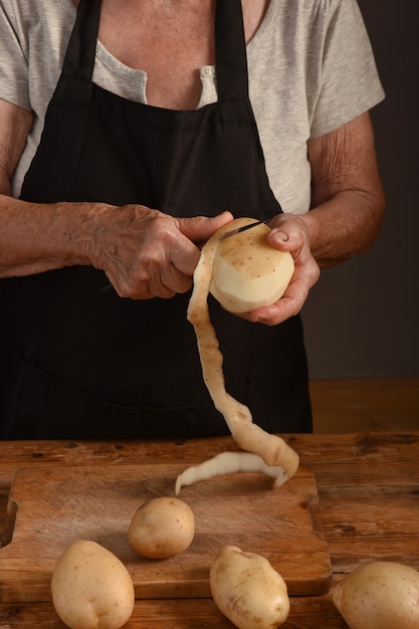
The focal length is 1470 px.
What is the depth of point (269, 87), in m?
1.75
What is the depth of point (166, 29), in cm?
171.6
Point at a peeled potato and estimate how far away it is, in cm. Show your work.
Position in the image: (249, 269)
Endpoints: (245, 311), (254, 219)
Span in the image = sqrt((254 - 245)**2 + (311 - 219)**2) = 92 px
Physical span ~ 9.4 cm
Distance from the camera = focal length * physical span / span in the image = 1470 * 9.4 / 92 = 150.2 cm
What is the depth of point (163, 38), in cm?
171.5
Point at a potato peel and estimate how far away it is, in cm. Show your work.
Position in the image: (215, 372)
Endpoints: (201, 251), (287, 476)
Span in the image = sqrt((287 - 201)**2 + (476 - 251)**2) = 241 px
Physical span ~ 25.4 cm
Distance from the camera = focal length * physical span / span in the image = 1470 * 25.4 / 241 = 154.9 cm
